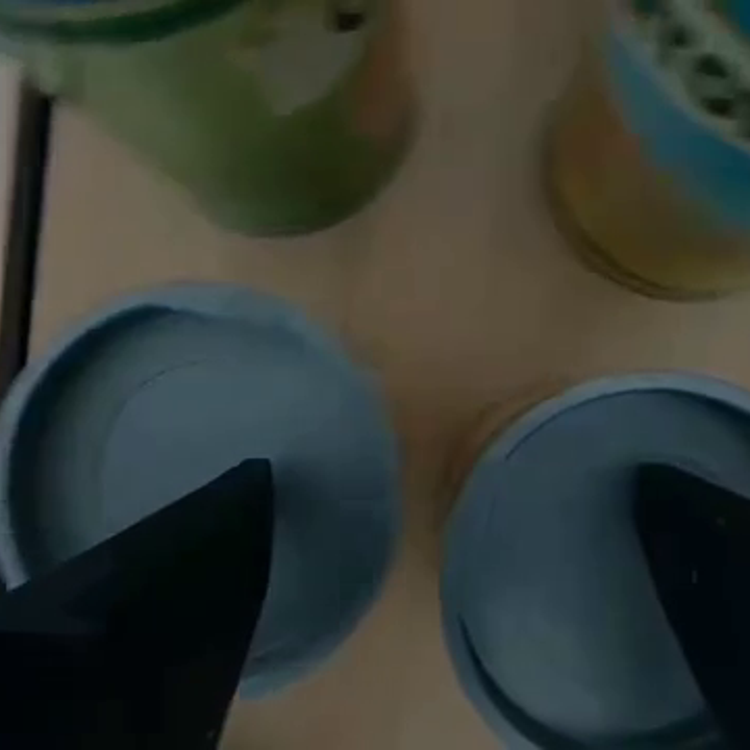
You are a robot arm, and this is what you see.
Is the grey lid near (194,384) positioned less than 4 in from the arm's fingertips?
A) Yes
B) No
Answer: A
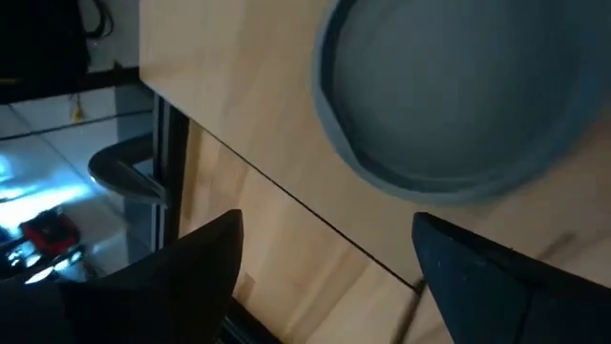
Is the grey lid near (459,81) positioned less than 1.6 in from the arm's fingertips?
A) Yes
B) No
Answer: B
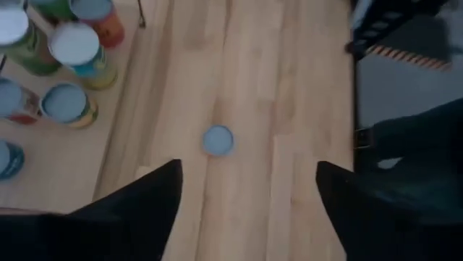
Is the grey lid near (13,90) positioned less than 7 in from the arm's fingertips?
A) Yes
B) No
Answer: B
